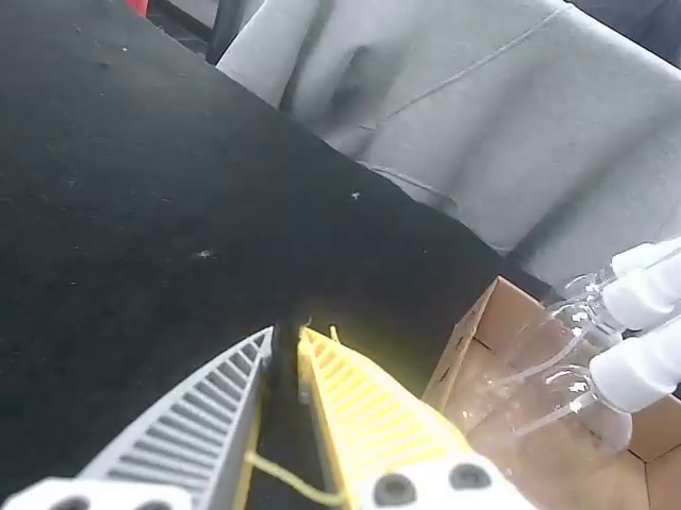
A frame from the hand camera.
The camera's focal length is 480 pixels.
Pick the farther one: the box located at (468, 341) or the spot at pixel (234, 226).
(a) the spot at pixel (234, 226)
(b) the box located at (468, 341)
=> a
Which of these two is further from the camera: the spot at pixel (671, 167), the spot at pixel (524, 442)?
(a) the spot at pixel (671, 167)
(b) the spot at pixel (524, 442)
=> a
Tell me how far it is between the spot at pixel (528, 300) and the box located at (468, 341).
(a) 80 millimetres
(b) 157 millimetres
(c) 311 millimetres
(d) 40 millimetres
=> a
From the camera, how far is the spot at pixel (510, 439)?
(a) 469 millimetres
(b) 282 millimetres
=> b
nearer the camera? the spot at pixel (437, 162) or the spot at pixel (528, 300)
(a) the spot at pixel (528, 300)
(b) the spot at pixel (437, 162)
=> a
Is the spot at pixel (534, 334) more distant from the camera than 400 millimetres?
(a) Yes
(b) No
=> b
